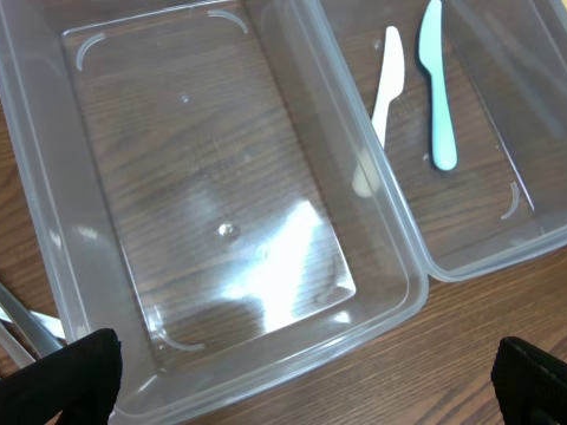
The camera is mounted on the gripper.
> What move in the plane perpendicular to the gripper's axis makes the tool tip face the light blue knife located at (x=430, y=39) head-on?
right by 115 mm, then up by 61 mm
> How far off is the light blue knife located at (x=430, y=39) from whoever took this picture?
about 367 mm
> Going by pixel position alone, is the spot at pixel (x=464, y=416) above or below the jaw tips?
below
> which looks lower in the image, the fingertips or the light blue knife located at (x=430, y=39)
the fingertips
